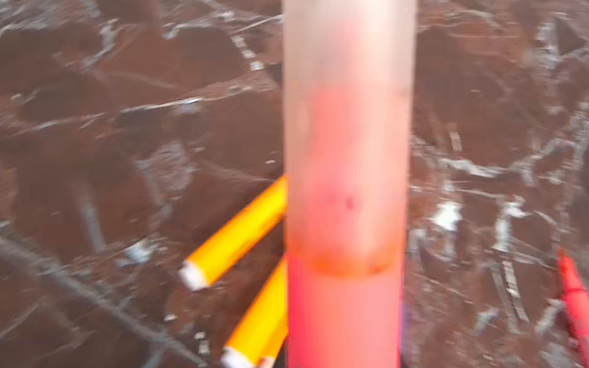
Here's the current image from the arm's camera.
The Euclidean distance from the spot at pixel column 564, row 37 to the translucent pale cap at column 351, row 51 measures 39 centimetres.
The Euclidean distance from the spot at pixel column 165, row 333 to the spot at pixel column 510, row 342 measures 18 centimetres.
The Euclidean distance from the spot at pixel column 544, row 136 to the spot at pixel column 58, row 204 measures 31 centimetres.
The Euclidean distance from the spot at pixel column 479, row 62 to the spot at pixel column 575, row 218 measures 13 centimetres.
